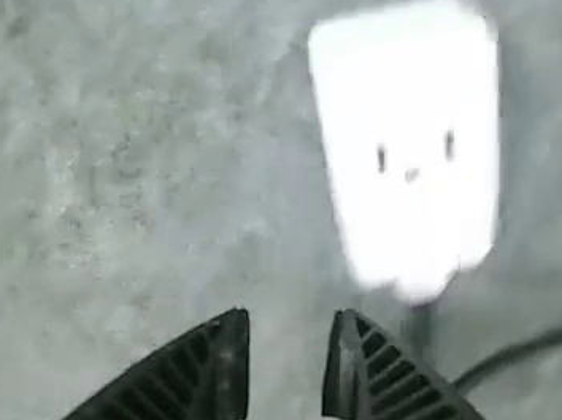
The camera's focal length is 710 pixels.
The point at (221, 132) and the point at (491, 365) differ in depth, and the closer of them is the point at (221, 132).
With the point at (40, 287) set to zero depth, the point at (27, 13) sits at -2.2 cm.
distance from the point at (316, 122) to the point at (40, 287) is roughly 7.1 cm
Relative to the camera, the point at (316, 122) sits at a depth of 14.7 cm.
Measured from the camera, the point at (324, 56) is 14.1 cm away.
